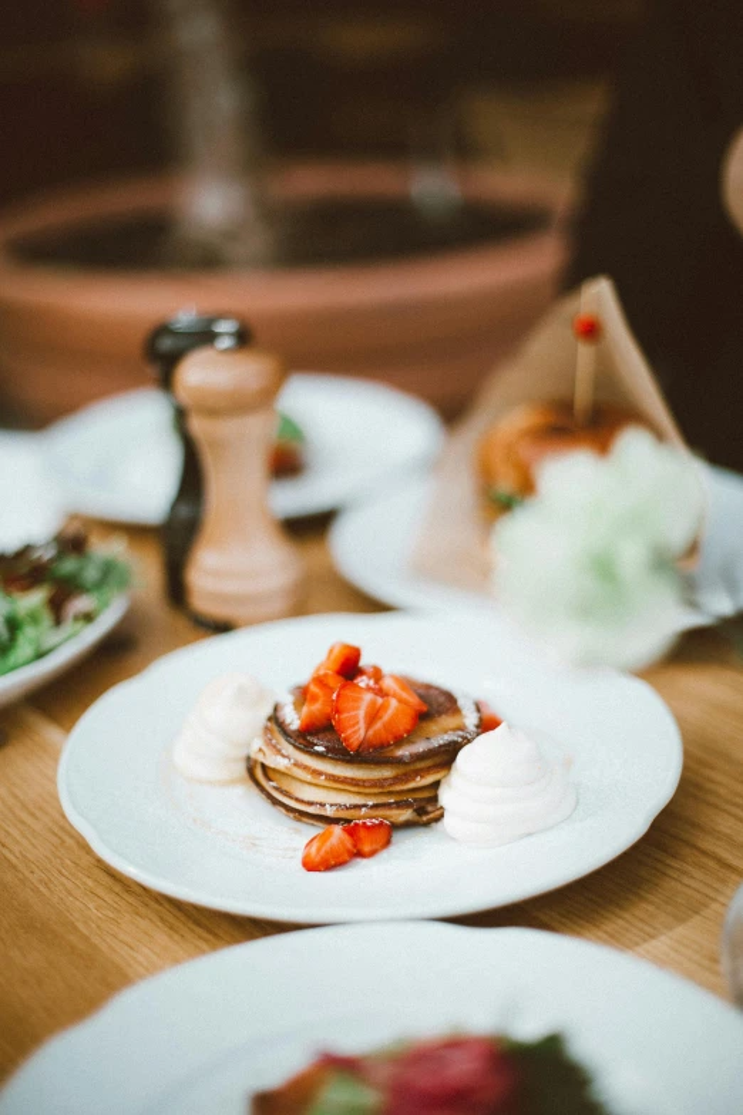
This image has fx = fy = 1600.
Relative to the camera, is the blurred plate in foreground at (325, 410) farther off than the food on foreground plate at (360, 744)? Yes.
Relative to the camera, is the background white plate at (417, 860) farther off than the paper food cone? No.
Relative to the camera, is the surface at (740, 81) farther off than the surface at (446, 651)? Yes.
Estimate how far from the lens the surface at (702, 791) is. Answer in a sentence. The surface at (702, 791) appears at a camera distance of 70.4 cm.
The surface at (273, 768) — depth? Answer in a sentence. The range from the camera to the surface at (273, 768) is 69.2 cm.
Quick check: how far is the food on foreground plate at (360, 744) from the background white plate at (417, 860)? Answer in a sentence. The actual distance between the food on foreground plate at (360, 744) and the background white plate at (417, 860) is close to 5.6 cm.
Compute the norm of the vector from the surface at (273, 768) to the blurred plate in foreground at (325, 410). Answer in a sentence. As the crow flies, the surface at (273, 768) to the blurred plate in foreground at (325, 410) is 54.2 cm.
